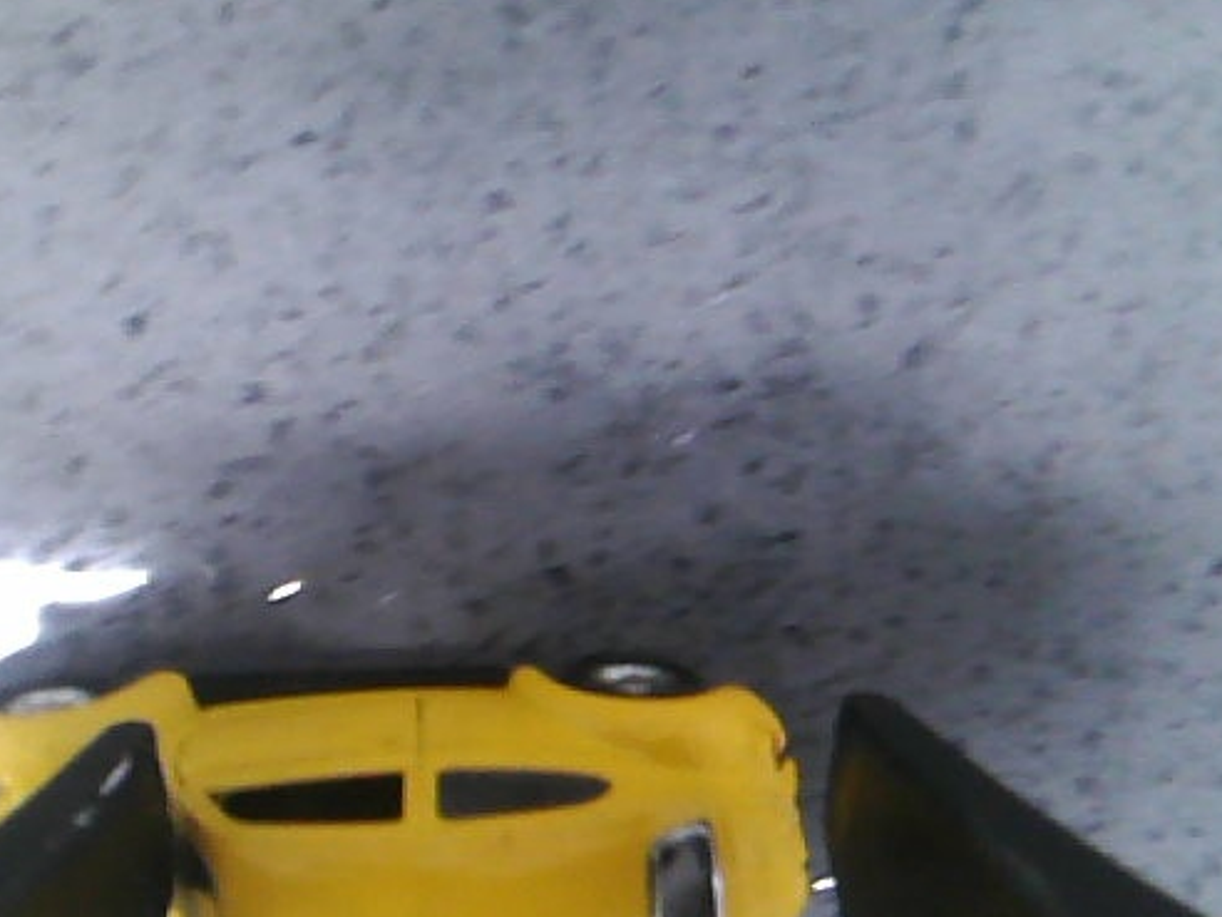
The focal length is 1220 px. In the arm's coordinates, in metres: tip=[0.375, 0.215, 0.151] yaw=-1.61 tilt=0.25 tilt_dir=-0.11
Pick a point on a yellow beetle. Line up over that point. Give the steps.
Yellow beetle: pixel (527, 883)
Spot straight below the gripper: (520, 806)
Gap right in the image: about 0.000 m
Gap up in the image: about -0.005 m
Image right, in the arm's axes = (cos(yaw), sin(yaw)) = (cos(-1.61), sin(-1.61)) = (-0.039, -0.999)
Image up, in the arm's axes = (-sin(yaw), cos(yaw)) = (0.999, -0.039)
Move = gap right * image right + gap up * image up = 0.000 * (-0.039, -0.999) + (-0.005) * (0.999, -0.039) = (-0.005, 0.000) m
Target = tip + move = (0.375, 0.215) + (-0.005, 0.000) = (0.370, 0.215) m
Length of the move = sqrt((-0.005)^2 + 0.000^2) = 0.005 m
Lined up to begin with (within 0.02 m)? 0.005 < 0.02, so yes
